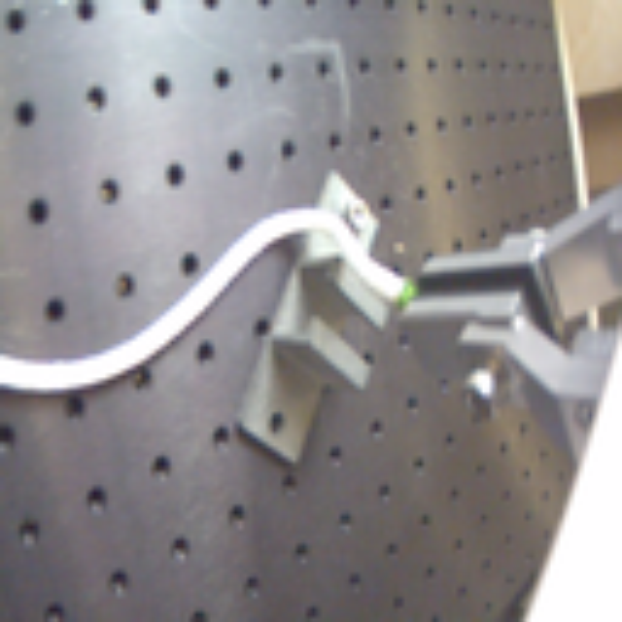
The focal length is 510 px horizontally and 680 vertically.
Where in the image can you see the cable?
(172, 318)

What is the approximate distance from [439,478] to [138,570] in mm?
158

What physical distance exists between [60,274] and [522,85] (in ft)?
0.945

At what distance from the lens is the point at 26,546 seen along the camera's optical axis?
0.465ft

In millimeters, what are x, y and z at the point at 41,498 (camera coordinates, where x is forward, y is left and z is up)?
(145, 89, -45)

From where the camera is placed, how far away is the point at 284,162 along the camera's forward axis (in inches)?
7.83

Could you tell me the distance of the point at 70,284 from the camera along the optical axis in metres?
0.151

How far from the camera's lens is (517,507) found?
1.014 feet

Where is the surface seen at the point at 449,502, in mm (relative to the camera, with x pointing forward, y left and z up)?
(264, -73, -77)

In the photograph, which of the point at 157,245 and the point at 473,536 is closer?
the point at 157,245

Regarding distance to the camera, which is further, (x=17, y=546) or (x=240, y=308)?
(x=240, y=308)

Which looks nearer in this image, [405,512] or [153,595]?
[153,595]

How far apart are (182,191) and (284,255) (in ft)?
0.149

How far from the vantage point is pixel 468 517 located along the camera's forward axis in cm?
27.6

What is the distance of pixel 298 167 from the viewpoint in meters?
0.203

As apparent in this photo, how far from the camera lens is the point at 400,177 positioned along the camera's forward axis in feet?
0.779

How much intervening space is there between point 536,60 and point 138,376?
0.303 m

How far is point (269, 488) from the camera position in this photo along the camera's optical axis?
19.7cm
